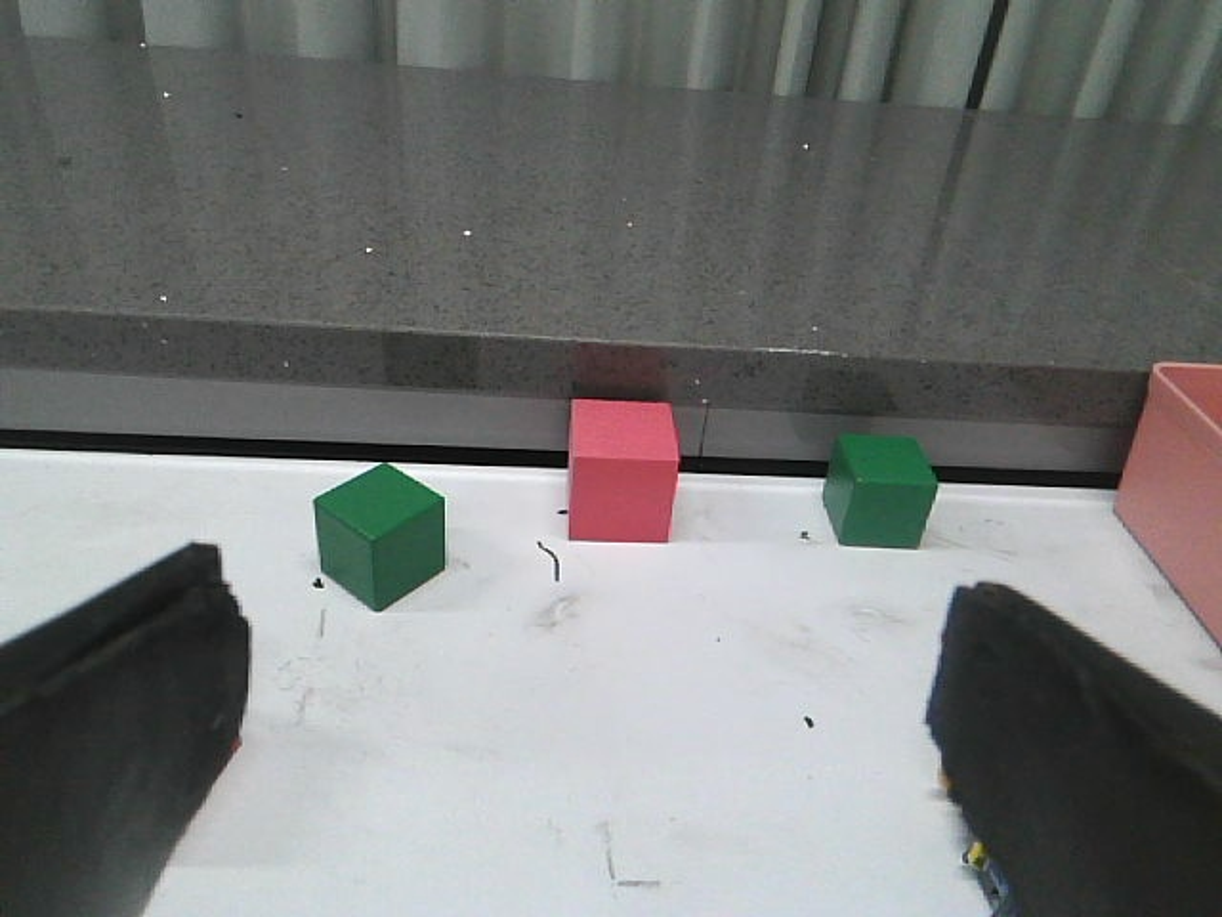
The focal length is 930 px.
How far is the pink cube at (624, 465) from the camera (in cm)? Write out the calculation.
Real size ≈ 8.1 cm
Endpoints: (624, 402), (624, 541)
Size in pixels = 541 - 402 = 139 px
Distance from the camera = focal length * real size / size in pixels = 930 * 8.1 / 139 = 54.2 cm
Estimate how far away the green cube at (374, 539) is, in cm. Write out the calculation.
Real size ≈ 7.3 cm
Endpoints: (322, 567), (444, 503)
Size in pixels = sqrt((444 - 322)^2 + (567 - 503)^2) = 138 px
Distance from the camera = focal length * real size / size in pixels = 930 * 7.3 / 138 = 49.2 cm
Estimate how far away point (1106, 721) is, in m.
0.07
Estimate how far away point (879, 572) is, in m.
0.54
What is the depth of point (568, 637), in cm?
47.9
